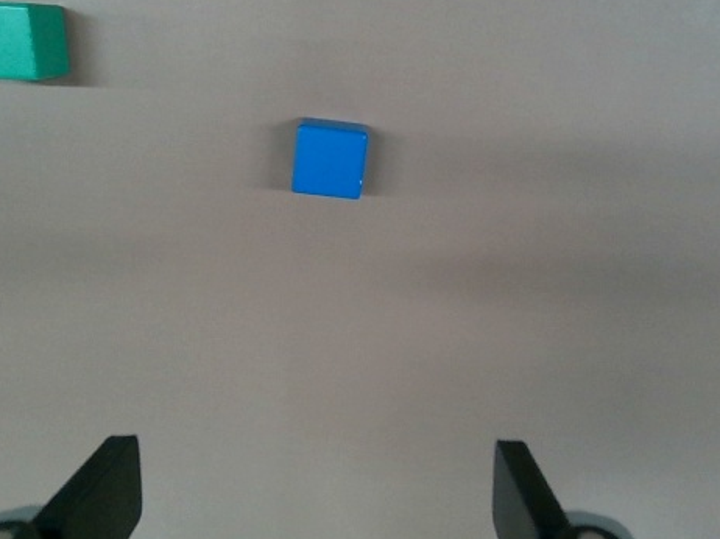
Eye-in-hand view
Let me know whether the spot at (242, 232) is farther from the camera than 70 centimetres. Answer yes or no. -> no
Range to the spot at (649, 201)? Tell me briefly. -> Maybe 48.9 centimetres.
Tell me which of the spot at (296, 513) and the spot at (247, 201) sits nearer to the lens. Tell me briefly. -> Going with the spot at (247, 201).
What's the distance to the spot at (317, 338) from the camera position? Tell me briefly. -> 53.3 centimetres from the camera.
